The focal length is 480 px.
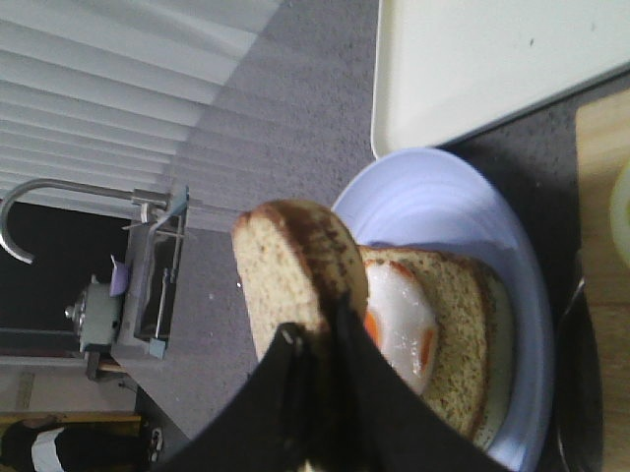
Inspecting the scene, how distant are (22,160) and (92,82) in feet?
2.004

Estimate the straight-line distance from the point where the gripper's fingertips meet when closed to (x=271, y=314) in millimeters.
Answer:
18

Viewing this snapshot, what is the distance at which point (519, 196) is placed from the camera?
24.8 cm

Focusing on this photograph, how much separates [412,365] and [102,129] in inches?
42.60

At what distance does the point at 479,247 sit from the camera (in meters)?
0.264

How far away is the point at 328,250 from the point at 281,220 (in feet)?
0.045

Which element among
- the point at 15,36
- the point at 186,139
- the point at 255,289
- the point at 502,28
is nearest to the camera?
the point at 255,289

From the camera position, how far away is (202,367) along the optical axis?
0.712m

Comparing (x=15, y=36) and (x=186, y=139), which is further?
(x=186, y=139)

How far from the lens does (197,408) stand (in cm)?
69.3

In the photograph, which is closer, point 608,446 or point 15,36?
point 608,446

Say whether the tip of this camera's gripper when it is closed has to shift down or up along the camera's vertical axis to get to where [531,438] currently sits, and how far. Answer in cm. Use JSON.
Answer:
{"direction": "down", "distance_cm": 5.7}

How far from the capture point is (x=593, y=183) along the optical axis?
0.195 meters

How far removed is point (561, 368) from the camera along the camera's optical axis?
0.207 meters

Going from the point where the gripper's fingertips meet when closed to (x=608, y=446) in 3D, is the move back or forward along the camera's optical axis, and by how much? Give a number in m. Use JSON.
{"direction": "forward", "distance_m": 0.056}

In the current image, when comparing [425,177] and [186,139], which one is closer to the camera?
[425,177]

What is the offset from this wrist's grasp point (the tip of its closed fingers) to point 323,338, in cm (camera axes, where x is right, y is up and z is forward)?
(-0.1, 0.8, -1.4)

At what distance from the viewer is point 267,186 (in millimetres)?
585

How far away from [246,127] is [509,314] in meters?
0.555

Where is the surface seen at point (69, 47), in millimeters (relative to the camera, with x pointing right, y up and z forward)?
(-399, 292, 805)

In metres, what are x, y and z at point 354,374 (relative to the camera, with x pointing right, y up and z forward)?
(0.008, -0.027, 0.087)

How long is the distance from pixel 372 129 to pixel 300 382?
0.297 metres

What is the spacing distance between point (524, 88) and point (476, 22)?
0.072 meters

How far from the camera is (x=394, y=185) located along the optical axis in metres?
0.317

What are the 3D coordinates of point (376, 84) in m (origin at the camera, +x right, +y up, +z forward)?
(0.050, 0.109, 0.375)

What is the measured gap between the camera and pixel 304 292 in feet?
0.352

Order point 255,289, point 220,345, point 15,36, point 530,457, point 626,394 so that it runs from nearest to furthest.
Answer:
point 255,289 → point 626,394 → point 530,457 → point 220,345 → point 15,36
